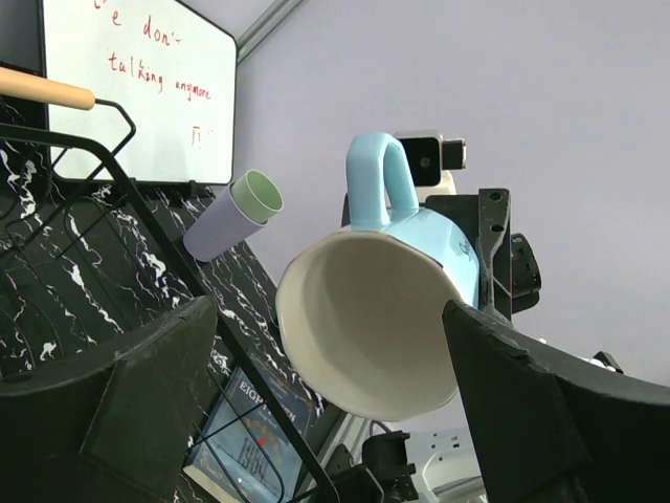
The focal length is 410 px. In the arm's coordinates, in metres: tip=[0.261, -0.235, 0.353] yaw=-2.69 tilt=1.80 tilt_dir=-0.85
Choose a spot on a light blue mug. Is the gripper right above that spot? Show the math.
Light blue mug: pixel (363, 296)
Spot straight below the gripper: below the image
Error right in the image ≈ 0.018 m
Error up in the image ≈ 0.026 m
Image right, in the arm's axes = (cos(yaw), sin(yaw)) = (cos(-2.69), sin(-2.69)) = (-0.900, -0.436)
Image up, in the arm's axes = (-sin(yaw), cos(yaw)) = (0.436, -0.900)
Move = error right × image right + error up × image up = 0.018 × (-0.900, -0.436) + 0.026 × (0.436, -0.900) = (-0.005, -0.031) m
New position = tip + move = (0.261, -0.235) + (-0.005, -0.031) = (0.256, -0.266) m
Distance to move = √((-0.005)² + (-0.031)²) = 0.031 m
Lined up (within 0.02 m)? 0.031 ≥ 0.02, so no
